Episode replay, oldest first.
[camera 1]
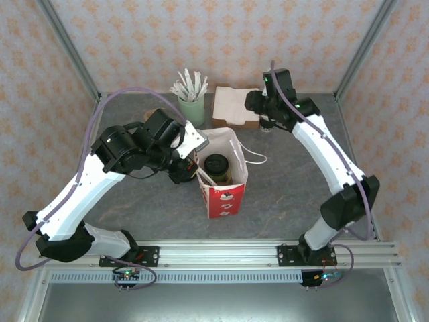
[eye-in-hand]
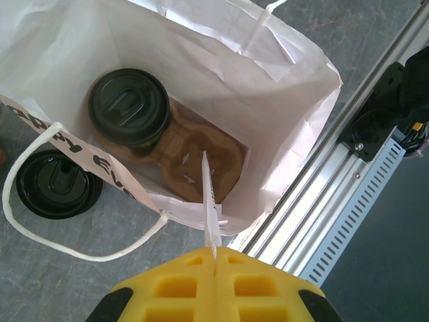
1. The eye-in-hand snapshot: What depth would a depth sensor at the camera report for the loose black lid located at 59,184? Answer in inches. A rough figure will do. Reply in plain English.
That's 13 inches.
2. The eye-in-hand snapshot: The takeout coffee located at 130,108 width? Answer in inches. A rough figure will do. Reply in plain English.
About 4 inches, judging by the image.
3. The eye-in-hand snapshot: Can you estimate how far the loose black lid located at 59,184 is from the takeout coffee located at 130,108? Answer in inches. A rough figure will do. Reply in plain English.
6 inches
